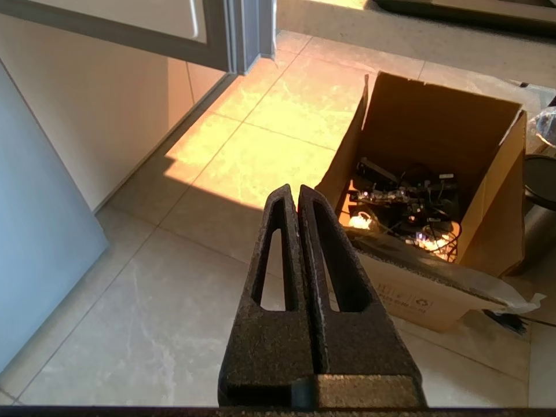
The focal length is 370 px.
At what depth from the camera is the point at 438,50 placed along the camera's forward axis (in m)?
0.374

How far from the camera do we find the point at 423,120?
1.086 m

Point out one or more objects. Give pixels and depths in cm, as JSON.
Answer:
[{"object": "tiled floor", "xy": [153, 324], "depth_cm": 101.8}, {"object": "round bin", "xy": [552, 196], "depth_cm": 87.7}]

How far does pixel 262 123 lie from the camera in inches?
60.38

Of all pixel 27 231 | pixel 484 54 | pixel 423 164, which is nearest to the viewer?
pixel 484 54

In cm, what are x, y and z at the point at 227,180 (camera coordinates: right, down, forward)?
(-18.4, -10.1, 134.1)

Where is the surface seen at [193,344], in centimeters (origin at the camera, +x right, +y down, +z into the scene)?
(-22.7, 36.3, 98.4)

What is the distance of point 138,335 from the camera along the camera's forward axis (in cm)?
99.9

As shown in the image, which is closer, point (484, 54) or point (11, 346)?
point (484, 54)

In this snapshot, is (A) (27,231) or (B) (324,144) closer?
(A) (27,231)

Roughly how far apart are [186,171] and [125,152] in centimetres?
24.9

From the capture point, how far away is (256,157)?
141.4cm

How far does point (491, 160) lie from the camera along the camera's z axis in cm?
111.9

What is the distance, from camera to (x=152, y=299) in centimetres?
106.4

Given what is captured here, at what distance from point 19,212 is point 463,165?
1198 millimetres

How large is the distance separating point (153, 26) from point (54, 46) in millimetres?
637

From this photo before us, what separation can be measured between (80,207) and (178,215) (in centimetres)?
33.7

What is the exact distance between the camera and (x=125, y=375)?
3.069ft
